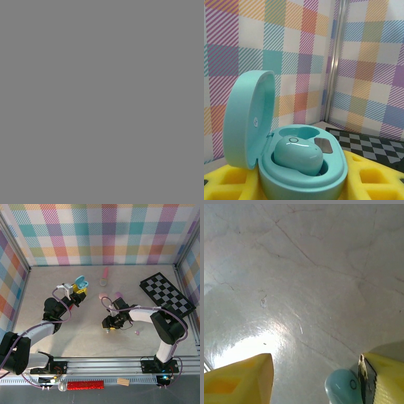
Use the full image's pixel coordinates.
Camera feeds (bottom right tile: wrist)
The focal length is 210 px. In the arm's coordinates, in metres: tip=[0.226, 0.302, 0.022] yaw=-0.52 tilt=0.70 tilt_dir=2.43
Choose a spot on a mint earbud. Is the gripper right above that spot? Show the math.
Mint earbud: pixel (341, 391)
Going straight down, the gripper lands at: (333, 349)
Gap right in the image ~ 0.012 m
Gap up in the image ~ -0.011 m
Image right, in the arm's axes = (cos(yaw), sin(yaw)) = (cos(-0.52), sin(-0.52)) = (0.868, -0.497)
Image up, in the arm's axes = (-sin(yaw), cos(yaw)) = (0.497, 0.868)
Move = gap right * image right + gap up * image up = 0.012 * (0.868, -0.497) + (-0.011) * (0.497, 0.868) = (0.005, -0.016) m
Target = tip + move = (0.226, 0.302) + (0.005, -0.016) = (0.231, 0.286) m
Distance to move = sqrt(0.005**2 + (-0.016)**2) = 0.017 m
Lined up (within 0.02 m)? 0.017 < 0.02, so yes
